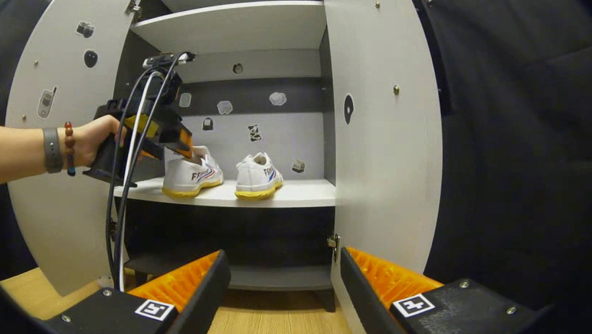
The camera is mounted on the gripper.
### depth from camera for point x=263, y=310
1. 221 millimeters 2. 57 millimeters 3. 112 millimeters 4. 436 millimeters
4. 436 millimeters

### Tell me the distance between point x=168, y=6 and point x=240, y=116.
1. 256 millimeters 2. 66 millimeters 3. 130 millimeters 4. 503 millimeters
4. 503 millimeters

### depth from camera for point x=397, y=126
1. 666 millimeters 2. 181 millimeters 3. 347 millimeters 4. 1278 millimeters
2. 181 millimeters

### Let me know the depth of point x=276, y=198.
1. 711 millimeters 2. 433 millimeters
2. 433 millimeters

